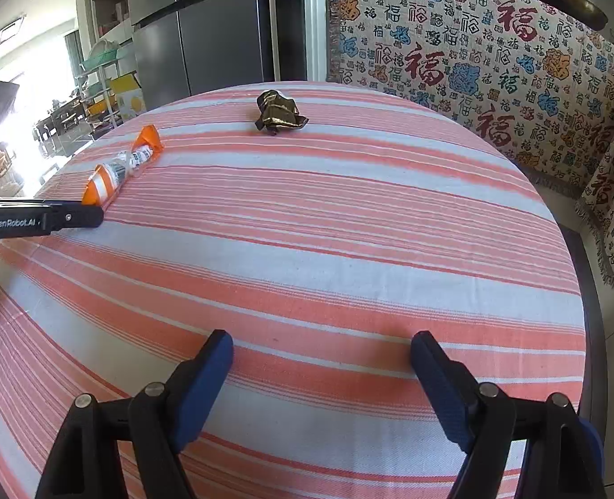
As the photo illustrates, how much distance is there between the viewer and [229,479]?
0.090 meters

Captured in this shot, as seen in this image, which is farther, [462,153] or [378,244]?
[462,153]

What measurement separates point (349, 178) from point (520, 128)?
0.768m

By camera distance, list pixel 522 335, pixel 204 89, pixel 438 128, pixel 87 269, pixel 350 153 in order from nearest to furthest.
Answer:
pixel 522 335 < pixel 87 269 < pixel 350 153 < pixel 438 128 < pixel 204 89

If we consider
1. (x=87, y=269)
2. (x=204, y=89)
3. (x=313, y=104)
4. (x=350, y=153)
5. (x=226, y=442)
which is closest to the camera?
(x=226, y=442)

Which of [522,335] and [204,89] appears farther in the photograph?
[204,89]

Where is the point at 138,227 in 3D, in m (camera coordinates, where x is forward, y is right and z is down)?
(0.203, -0.144, -0.020)

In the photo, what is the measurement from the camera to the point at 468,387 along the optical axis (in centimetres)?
7.3

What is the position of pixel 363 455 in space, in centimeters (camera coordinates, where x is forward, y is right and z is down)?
(9.7, 2.5, 9.3)

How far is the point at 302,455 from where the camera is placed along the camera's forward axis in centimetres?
9.9

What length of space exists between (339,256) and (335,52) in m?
0.835

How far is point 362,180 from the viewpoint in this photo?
0.229 metres

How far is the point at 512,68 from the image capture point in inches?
18.74

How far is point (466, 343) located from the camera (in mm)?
130

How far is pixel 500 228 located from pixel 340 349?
17.0cm

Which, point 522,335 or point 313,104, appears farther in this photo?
point 313,104

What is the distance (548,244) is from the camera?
17.6cm

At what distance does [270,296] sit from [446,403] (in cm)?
11.0

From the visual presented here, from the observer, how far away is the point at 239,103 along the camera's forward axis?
0.386 metres

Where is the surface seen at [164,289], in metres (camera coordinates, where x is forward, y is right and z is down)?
(0.162, -0.093, 0.026)

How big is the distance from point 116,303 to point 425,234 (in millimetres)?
225

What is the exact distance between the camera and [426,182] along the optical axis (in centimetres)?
22.8

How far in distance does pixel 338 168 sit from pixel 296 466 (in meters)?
0.228
